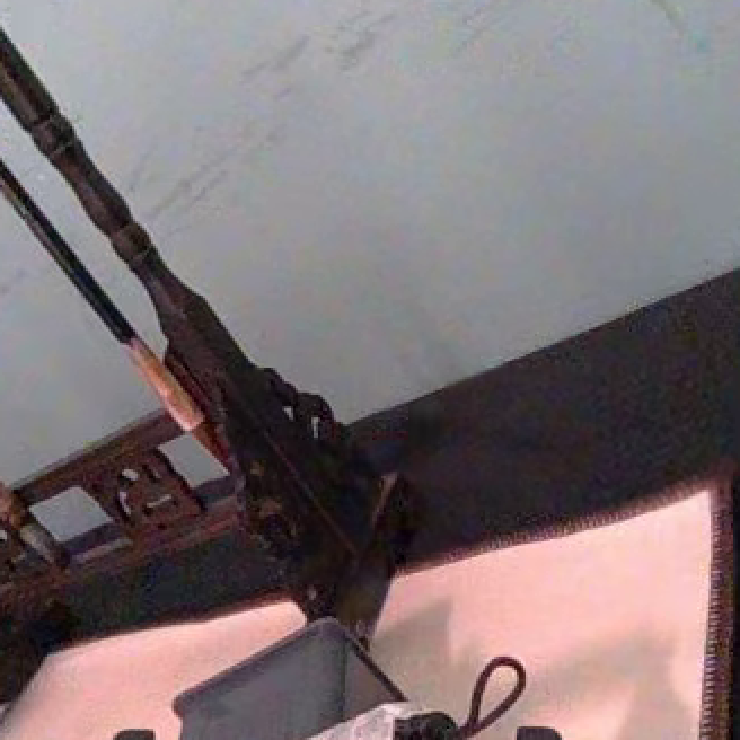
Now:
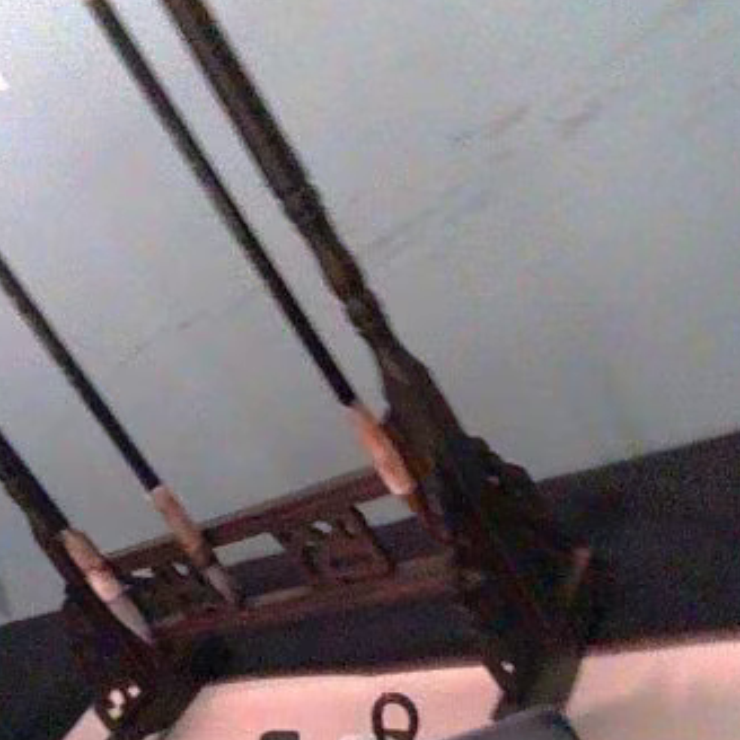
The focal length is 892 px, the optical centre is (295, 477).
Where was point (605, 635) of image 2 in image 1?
[413, 554]
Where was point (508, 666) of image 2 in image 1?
[312, 593]
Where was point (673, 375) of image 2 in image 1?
[474, 301]
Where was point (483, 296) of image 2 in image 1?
[289, 235]
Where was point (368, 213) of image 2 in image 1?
[167, 157]
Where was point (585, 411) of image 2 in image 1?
[398, 344]
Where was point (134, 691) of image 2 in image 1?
out of view
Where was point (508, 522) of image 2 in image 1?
[304, 449]
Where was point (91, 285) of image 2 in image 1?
out of view
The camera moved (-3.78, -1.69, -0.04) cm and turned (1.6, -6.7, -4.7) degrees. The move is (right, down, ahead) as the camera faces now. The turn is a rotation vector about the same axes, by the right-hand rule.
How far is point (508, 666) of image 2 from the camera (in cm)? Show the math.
In image 1: (312, 593)
Lens distortion: small
With the camera's turn undone = (312, 593) rotated by (-1.6, 6.7, 4.7) degrees = (406, 625)
Disparity in x = 406 - 508 = -102 px
Pixels from centre = 406 - 295 = 111 px
Depth = (focal length * move right - pixels from centre * move ahead) / disparity = (892 * (-3.78) - 111 * (-0.04)) / (-102) = (-3371.76 - (-4.44)) / (-102) = -3367.32 / (-102) = 33.0 cm
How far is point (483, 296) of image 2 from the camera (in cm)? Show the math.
In image 1: (289, 235)
Lens distortion: small
With the camera's turn undone = (289, 235) rotated by (-1.6, 6.7, 4.7) degrees = (412, 264)
Disparity in x = 412 - 483 = -71 px
Pixels from centre = 412 - 295 = 117 px
Depth = (focal length * move right - pixels from centre * move ahead) / disparity = (892 * (-3.78) - 117 * (-0.04)) / (-71) = (-3371.76 - (-4.68)) / (-71) = -3367.08 / (-71) = 47.4 cm
